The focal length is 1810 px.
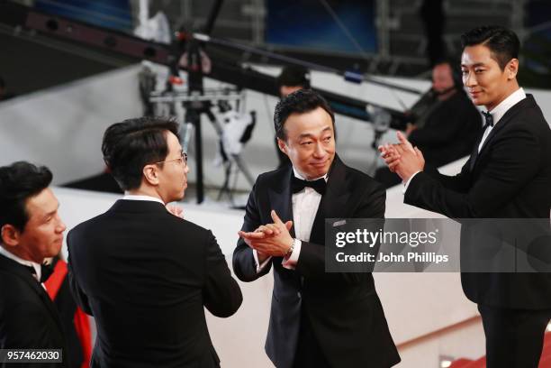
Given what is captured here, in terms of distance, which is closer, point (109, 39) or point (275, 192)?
point (275, 192)

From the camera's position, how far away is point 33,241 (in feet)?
13.4

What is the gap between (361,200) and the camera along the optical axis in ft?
14.2

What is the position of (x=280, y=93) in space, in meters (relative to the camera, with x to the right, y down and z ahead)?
(0.03, -0.48, 9.49)

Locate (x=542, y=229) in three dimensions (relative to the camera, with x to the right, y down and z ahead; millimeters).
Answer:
(706, 120, 4777)

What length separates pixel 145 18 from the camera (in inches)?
487

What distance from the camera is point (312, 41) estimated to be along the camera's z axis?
15.5 m

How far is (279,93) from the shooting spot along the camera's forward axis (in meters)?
9.99

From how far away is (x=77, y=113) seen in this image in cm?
1232

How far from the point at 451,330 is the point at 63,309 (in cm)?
247

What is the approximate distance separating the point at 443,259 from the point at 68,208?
1.76 m

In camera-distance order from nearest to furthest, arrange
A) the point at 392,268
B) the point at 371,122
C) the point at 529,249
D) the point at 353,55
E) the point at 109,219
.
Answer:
1. the point at 109,219
2. the point at 529,249
3. the point at 392,268
4. the point at 371,122
5. the point at 353,55

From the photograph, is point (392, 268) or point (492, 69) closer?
point (492, 69)

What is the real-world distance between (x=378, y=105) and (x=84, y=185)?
2111 millimetres

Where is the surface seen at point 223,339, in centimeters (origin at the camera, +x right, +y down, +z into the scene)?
(-17, 51, 594)

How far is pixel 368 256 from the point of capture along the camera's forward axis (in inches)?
171

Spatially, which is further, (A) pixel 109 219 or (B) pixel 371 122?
(B) pixel 371 122

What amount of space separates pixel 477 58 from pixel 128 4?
1147 centimetres

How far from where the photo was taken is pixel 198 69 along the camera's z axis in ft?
34.2

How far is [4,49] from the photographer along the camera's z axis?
15883 millimetres

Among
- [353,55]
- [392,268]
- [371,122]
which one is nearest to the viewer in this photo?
[392,268]

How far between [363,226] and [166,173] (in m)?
0.57

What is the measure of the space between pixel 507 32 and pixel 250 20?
11944 mm
